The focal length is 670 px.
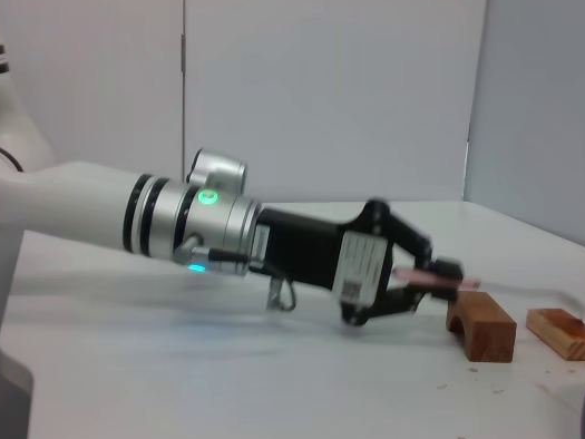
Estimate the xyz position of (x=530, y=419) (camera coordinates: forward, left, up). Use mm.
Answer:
(380, -135, -113)

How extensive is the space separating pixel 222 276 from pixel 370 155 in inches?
15.54

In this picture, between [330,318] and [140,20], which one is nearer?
[330,318]

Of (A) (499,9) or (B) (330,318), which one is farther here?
(A) (499,9)

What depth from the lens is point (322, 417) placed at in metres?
0.371

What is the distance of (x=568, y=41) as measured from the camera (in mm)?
782

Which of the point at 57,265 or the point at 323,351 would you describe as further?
the point at 57,265

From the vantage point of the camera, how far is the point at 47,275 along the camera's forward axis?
571 millimetres

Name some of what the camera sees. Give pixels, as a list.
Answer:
- spoon (479,283)

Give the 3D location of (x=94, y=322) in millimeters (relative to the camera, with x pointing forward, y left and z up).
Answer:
(482, 139, -72)

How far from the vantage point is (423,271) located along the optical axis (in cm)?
45.7

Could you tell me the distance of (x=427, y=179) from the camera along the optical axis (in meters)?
0.958

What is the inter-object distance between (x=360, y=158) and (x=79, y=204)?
53.2 centimetres

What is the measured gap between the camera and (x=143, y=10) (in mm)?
797

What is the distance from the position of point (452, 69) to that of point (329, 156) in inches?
8.30

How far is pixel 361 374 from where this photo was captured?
16.66 inches

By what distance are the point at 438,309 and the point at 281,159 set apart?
39.9cm

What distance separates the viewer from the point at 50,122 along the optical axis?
2.619 ft
